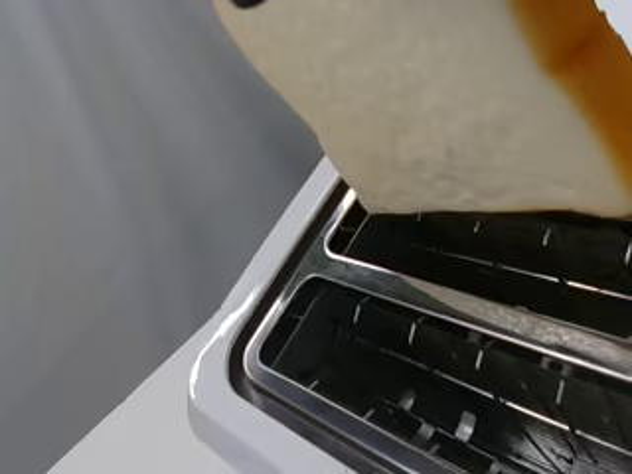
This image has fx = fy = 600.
d_depth(the spot at (2, 409), the spot at (336, 232)):
36 centimeters
real distance the spot at (344, 190) to the spot at (336, 232):
2 centimeters
the spot at (344, 190) z-depth:
24 centimeters
measured depth of the spot at (307, 208):
24 centimeters
